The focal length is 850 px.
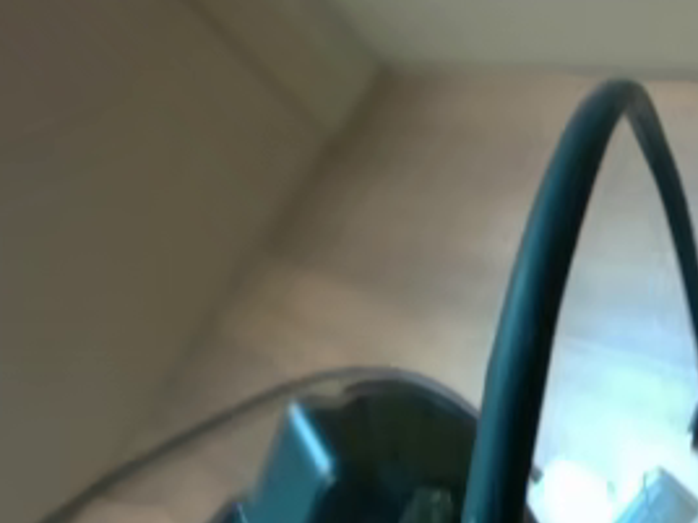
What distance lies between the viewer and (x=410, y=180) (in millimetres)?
876

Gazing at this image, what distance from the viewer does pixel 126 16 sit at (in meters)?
0.849

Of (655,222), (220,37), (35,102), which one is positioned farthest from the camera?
(220,37)

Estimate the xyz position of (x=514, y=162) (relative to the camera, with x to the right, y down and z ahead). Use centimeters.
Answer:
(15.8, -9.4, 78.4)

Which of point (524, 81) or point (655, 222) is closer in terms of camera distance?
point (655, 222)

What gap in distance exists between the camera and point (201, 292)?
3.193ft

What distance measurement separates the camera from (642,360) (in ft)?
1.912

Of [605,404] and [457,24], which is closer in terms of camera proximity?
[605,404]

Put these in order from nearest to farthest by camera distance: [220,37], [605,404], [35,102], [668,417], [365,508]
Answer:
[365,508] < [668,417] < [605,404] < [35,102] < [220,37]

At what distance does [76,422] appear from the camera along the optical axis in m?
0.932

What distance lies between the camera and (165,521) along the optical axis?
851 mm

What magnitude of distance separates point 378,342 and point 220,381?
0.212 meters

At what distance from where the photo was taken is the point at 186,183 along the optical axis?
0.928 m

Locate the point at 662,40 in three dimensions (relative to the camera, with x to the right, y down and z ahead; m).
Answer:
(0.258, -0.182, 0.659)

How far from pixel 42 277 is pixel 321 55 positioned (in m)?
0.377

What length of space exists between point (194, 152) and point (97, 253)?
0.465 ft

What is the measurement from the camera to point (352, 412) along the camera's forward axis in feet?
0.938

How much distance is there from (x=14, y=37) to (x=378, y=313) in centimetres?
41.4

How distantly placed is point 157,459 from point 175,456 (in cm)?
3.1

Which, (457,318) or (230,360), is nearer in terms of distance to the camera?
(457,318)

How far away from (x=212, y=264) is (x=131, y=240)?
0.315ft

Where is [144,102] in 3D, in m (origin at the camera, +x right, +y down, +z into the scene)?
(-0.201, -0.161, 0.881)

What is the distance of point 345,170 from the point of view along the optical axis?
3.179 feet
